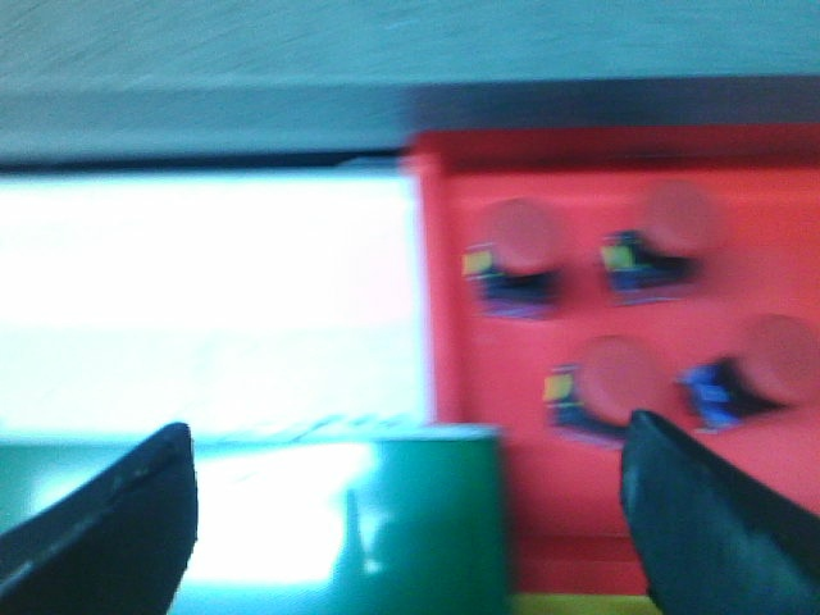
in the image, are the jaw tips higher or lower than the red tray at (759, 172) lower
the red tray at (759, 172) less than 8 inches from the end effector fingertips no
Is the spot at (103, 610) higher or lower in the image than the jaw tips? lower
